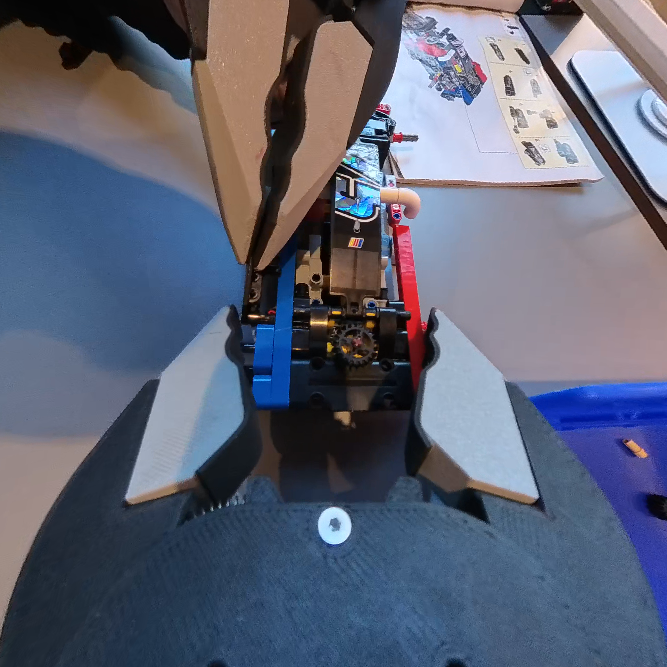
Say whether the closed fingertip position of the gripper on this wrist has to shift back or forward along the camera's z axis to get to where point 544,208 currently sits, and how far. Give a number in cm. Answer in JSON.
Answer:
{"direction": "forward", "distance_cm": 8.9}

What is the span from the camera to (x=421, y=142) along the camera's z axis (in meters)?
0.245

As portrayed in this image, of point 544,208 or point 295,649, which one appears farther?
point 544,208

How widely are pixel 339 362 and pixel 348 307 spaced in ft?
0.084

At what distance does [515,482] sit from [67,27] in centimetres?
41.7

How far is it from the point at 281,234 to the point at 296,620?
115mm

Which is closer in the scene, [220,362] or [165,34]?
[220,362]

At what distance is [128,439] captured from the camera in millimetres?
69

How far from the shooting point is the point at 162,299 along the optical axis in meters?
0.176

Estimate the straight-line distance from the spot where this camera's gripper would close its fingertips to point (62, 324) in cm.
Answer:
15.9

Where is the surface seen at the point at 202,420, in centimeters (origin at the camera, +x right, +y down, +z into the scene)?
(-3.4, 2.3, 7.3)

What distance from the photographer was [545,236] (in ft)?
0.760

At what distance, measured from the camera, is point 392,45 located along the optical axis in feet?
0.394

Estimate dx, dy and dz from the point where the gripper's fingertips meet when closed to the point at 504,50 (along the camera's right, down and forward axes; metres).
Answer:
(0.184, -0.290, 0.148)

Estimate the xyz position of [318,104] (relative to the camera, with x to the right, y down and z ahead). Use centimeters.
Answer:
(-0.6, -9.0, 10.9)

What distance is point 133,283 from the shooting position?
0.176 metres

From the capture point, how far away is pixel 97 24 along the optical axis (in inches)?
9.24

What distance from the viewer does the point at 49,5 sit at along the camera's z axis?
233mm

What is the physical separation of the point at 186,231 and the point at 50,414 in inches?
5.16

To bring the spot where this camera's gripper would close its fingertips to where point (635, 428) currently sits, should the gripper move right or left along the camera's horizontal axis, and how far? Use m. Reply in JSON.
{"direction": "right", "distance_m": 0.199}

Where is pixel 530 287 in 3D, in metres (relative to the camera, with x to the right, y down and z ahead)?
(0.150, -0.035, 0.213)

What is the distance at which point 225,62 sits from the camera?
0.091 metres

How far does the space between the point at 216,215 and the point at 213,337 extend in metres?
0.133

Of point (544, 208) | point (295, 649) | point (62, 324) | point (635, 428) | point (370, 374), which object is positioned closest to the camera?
point (295, 649)

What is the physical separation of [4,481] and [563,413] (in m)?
0.257

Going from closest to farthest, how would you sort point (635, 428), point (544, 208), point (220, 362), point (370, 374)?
point (220, 362), point (370, 374), point (635, 428), point (544, 208)
